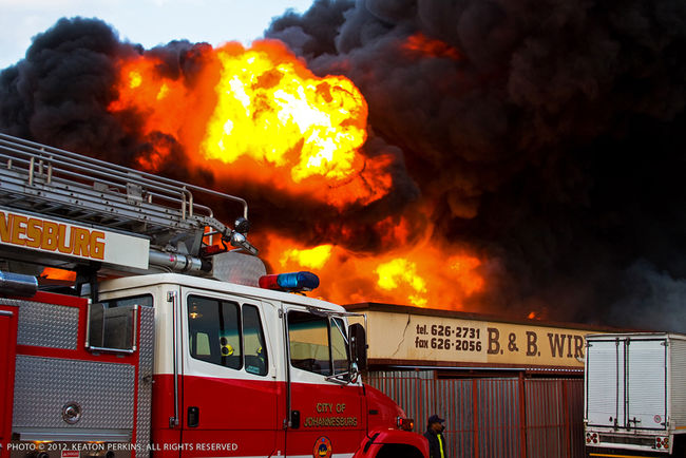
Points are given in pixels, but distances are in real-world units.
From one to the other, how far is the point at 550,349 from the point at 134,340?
55.5ft

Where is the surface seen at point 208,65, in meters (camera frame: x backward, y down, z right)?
(-23.78, -5.11, -4.21)

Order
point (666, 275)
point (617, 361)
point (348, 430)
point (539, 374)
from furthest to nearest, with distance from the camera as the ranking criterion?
point (666, 275), point (539, 374), point (617, 361), point (348, 430)

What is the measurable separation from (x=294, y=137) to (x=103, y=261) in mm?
15032

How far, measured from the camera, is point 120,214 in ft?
26.2

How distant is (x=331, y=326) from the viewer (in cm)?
778

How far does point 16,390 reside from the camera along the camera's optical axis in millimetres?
5422

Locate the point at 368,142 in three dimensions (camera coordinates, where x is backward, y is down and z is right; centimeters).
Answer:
(-2512, -285, 86)

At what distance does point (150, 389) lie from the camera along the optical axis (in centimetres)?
620

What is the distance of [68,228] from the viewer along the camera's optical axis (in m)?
6.79

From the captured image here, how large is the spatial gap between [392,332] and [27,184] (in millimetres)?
11022

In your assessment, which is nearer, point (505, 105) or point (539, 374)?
point (539, 374)

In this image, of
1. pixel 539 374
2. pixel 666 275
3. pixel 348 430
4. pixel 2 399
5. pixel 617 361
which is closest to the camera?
pixel 2 399

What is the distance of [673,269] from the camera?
130ft

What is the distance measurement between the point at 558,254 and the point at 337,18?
49.8ft

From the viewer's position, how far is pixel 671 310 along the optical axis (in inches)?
1404

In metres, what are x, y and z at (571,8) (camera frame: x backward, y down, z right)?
(-25.69, -7.44, 7.73)

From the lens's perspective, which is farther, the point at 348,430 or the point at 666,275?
the point at 666,275

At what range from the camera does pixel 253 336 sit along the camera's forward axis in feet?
23.2

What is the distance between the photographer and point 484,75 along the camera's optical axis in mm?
28719

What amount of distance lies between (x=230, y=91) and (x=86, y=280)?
53.5ft

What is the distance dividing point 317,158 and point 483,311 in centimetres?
1298
